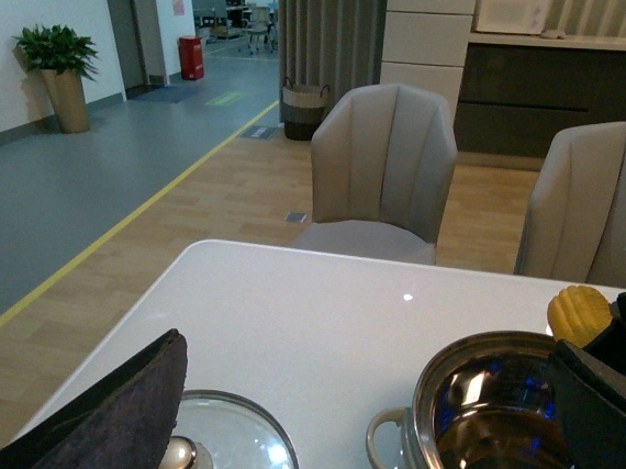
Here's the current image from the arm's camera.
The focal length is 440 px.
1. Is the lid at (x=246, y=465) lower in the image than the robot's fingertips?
Yes.
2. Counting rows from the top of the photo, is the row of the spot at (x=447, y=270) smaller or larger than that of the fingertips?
Smaller.
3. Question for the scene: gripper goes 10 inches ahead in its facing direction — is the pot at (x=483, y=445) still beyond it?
No.
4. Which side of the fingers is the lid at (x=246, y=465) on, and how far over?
3.6 inches left.
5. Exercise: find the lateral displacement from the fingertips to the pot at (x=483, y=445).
5.7 inches right.
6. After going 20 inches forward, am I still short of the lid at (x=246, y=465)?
No.
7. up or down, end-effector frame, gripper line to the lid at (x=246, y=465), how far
13.6 inches down.
